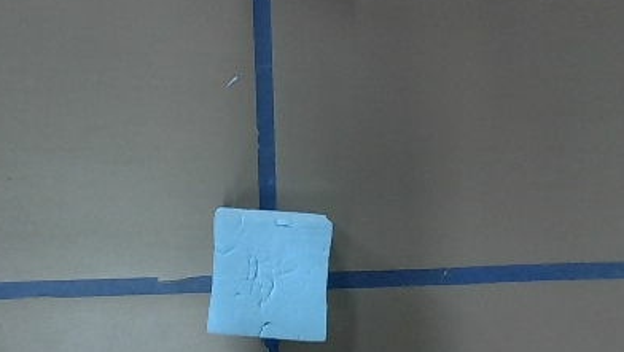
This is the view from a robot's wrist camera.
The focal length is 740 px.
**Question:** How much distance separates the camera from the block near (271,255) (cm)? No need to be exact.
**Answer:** 36

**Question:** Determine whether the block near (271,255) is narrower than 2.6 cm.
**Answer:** nope

